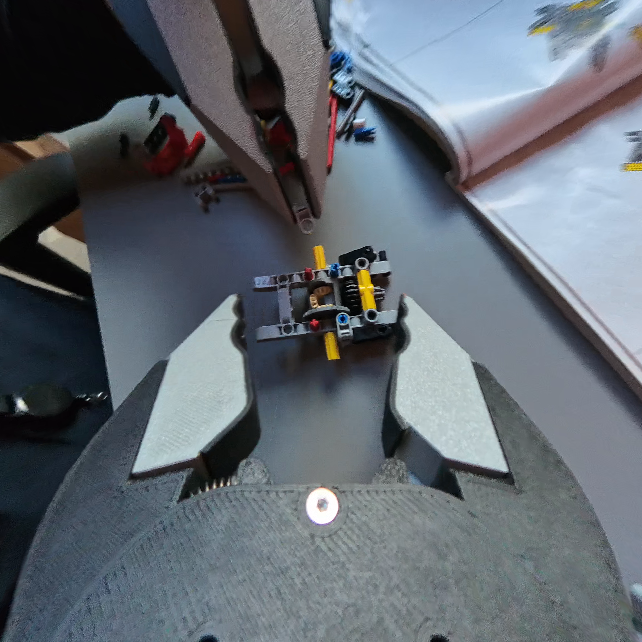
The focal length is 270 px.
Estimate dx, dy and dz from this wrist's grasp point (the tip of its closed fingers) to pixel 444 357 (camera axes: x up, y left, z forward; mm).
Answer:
(-26, -42, -61)

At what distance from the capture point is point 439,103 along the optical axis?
0.537 feet

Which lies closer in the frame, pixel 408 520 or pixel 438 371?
pixel 408 520

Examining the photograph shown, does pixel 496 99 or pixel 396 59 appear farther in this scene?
pixel 396 59

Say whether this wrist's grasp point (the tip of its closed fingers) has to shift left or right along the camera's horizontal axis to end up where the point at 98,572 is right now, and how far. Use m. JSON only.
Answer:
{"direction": "left", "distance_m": 0.036}

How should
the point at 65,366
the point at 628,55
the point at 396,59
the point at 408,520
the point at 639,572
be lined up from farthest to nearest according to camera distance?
1. the point at 65,366
2. the point at 396,59
3. the point at 628,55
4. the point at 639,572
5. the point at 408,520

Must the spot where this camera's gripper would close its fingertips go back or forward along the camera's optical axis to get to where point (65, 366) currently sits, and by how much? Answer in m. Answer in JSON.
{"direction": "forward", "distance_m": 0.075}

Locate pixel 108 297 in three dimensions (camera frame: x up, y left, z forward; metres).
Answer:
(0.019, 0.178, 0.226)

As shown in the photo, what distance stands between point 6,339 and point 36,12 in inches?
8.88

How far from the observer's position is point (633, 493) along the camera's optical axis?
123 millimetres

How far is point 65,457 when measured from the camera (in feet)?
0.666

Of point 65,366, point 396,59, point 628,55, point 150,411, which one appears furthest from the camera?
point 65,366

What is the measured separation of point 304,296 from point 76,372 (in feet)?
0.698

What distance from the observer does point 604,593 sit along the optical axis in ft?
0.142

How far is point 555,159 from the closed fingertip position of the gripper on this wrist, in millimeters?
163

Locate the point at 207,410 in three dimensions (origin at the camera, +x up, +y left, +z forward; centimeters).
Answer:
(-2.4, 3.0, 7.2)

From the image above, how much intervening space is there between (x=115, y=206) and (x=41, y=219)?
125mm

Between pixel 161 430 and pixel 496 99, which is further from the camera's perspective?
pixel 496 99

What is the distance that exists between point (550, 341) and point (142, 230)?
12.02 inches

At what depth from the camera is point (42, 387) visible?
0.202 m

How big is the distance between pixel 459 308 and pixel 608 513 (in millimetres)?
113

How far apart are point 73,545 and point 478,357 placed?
0.169 m

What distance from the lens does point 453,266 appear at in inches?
6.51

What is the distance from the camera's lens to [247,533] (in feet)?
0.151

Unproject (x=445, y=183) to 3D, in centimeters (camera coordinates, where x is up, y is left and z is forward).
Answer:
(9.1, -8.3, 17.9)

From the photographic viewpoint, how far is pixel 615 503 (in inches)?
4.87

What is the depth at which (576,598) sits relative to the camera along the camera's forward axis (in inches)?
1.68
